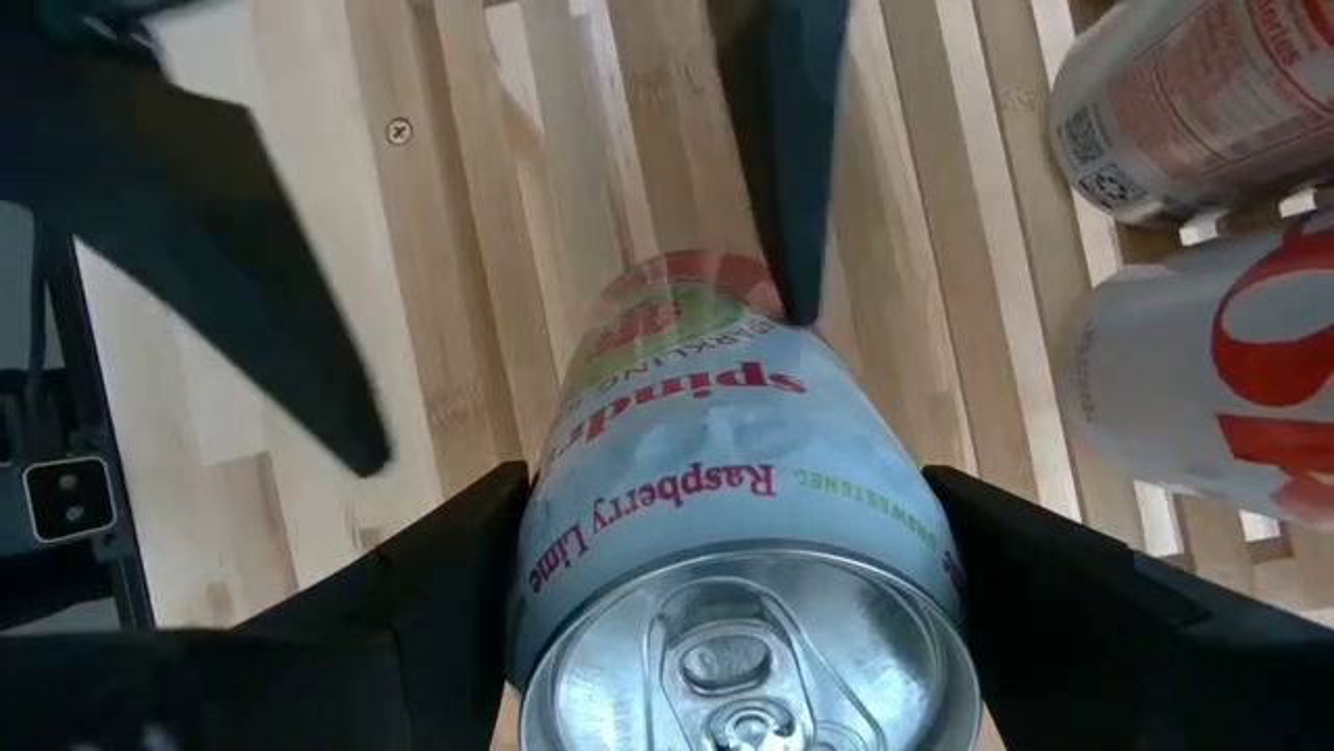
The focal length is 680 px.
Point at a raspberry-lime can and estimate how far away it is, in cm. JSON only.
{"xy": [734, 547], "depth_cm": 7.0}
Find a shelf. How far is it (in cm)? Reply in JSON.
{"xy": [520, 209], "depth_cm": 21.2}
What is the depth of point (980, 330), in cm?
19.9
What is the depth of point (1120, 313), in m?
0.166
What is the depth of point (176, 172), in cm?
9.6
